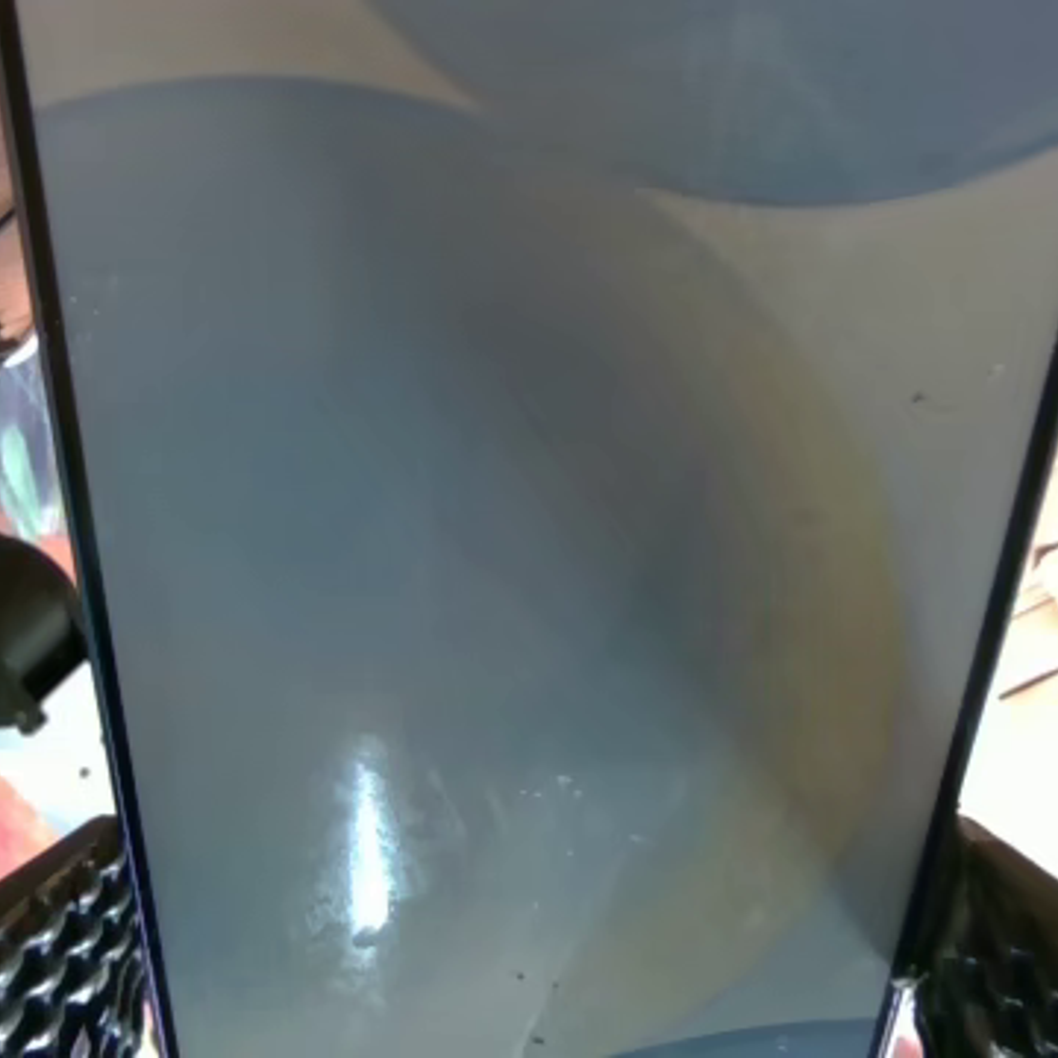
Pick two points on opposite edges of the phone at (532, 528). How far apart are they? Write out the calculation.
True size: about 7.7 cm
Endpoints: (72, 528), (1030, 528)
Size in pixels = 1030 - 72 = 958 px
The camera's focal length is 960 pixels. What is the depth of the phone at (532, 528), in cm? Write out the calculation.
Distance = focal length * true size / size in pixels = 960 * 7.7 / 958 = 7.7 cm
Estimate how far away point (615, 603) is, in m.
0.080
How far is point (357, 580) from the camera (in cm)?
7.9
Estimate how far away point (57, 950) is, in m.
0.075
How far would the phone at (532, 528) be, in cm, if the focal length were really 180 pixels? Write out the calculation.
Distance = focal length * true size / size in pixels = 180 * 7.7 / 958 = 1.4 cm
